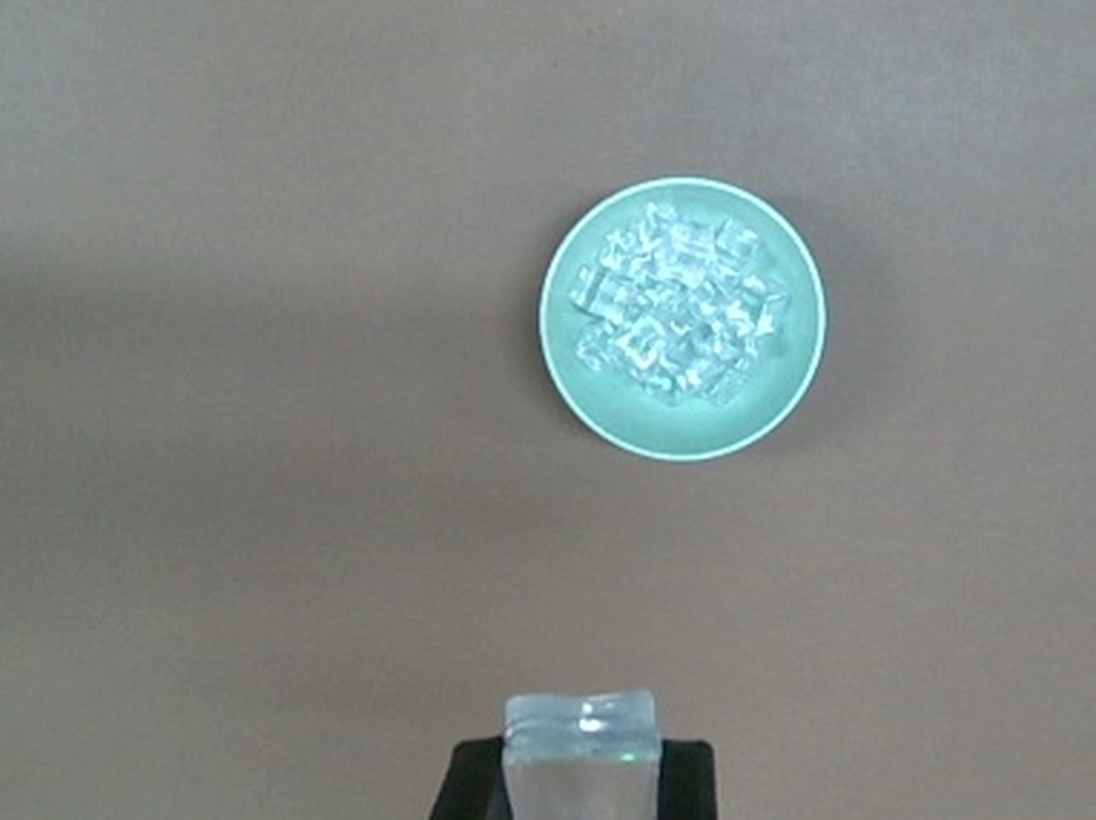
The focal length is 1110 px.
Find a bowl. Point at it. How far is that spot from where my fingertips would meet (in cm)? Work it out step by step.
Where the fingertips would meet: pixel (581, 801), depth ≈ 16.4 cm
Bowl: pixel (632, 420), depth ≈ 55.5 cm
Forward = object depth - fingertip depth = 55.5 - 16.4 = 39.1 cm
Right of the fingertips ≈ 0.0 cm
Down from the fingertips ≈ -4.8 cm
Total distance = √(forward² + right² + down²) = √(39.1² + 0.0² + (-4.8)²) = 39.4 cm
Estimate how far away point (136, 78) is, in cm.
55.6
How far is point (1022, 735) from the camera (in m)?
0.62
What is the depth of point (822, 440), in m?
0.59
